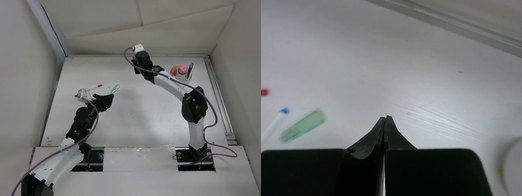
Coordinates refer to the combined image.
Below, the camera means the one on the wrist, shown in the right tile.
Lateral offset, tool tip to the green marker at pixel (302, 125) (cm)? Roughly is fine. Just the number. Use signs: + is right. -16
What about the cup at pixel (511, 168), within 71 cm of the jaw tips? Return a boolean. True
